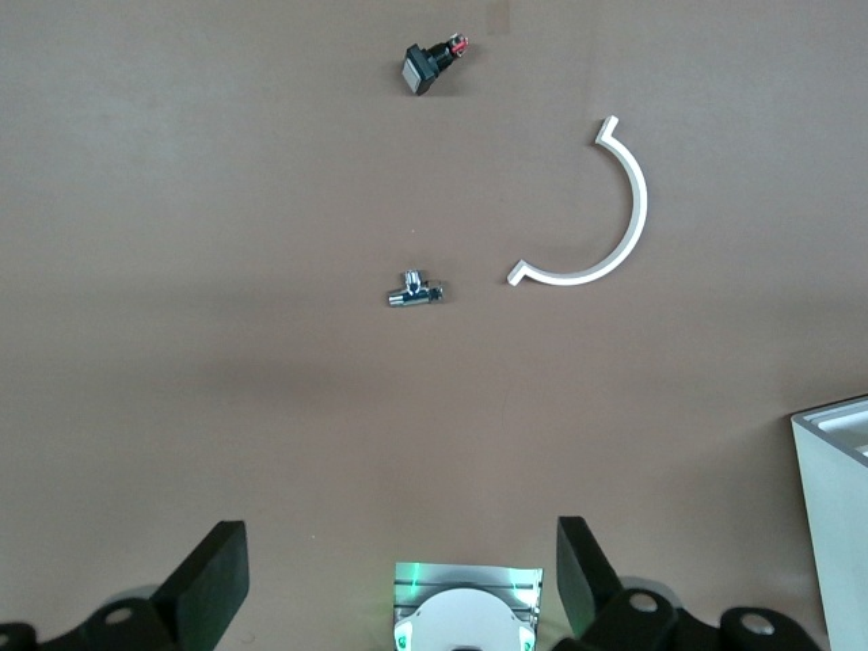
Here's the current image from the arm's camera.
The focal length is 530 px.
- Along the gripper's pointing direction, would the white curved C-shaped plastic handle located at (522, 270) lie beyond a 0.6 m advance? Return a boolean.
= False
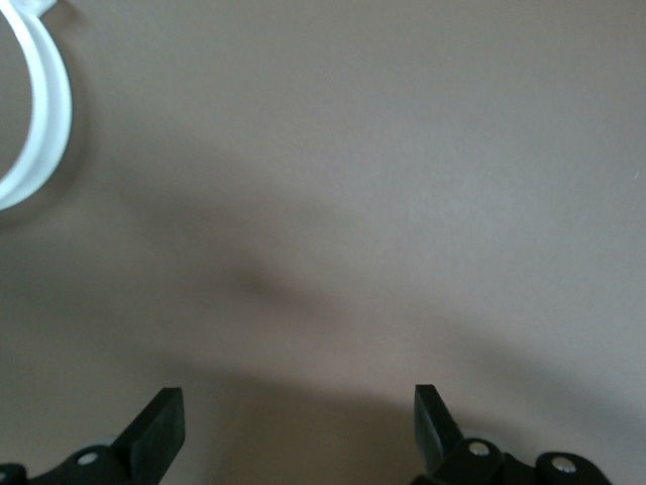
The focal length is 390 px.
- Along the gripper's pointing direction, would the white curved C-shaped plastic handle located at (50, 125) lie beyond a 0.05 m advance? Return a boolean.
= True
